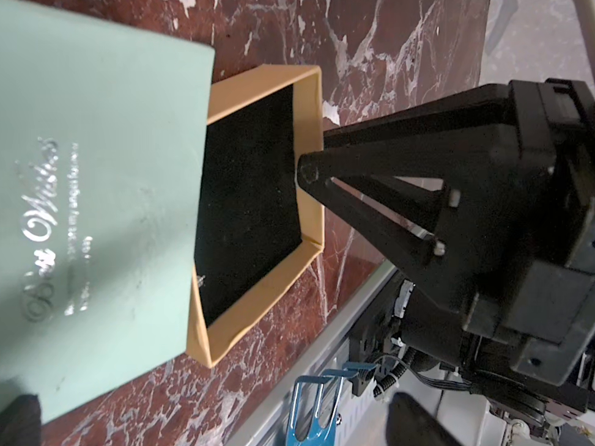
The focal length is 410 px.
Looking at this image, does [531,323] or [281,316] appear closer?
[531,323]

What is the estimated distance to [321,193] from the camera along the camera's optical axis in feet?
0.602

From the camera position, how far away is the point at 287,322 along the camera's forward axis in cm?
27.3

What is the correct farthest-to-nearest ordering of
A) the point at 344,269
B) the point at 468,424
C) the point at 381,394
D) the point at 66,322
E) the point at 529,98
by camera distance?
the point at 468,424 → the point at 381,394 → the point at 344,269 → the point at 529,98 → the point at 66,322

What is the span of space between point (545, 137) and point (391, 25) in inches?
7.71

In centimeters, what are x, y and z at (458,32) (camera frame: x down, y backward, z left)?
(-18.8, -45.7, -16.2)

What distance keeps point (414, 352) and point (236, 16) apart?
41.6cm

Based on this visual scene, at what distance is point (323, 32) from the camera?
232mm

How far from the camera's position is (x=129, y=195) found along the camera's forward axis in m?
0.100

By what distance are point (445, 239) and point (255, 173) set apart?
7.5 cm

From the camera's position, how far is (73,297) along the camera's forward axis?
0.092m

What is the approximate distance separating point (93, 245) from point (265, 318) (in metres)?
0.162

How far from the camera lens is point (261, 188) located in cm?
18.4

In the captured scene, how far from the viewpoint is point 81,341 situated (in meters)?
0.097

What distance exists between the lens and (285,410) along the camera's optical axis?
0.296 meters

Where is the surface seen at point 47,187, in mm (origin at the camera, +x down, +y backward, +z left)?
(-7, -80, 54)

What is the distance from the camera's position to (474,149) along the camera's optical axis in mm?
143

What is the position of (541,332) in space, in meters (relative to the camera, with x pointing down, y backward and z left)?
(0.030, -0.148, -0.072)

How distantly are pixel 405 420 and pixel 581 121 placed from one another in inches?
4.68

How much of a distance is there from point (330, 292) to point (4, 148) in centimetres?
26.8

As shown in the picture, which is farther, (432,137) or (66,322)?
(432,137)

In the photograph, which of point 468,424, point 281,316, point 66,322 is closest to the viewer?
point 66,322

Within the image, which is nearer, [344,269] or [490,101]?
[490,101]
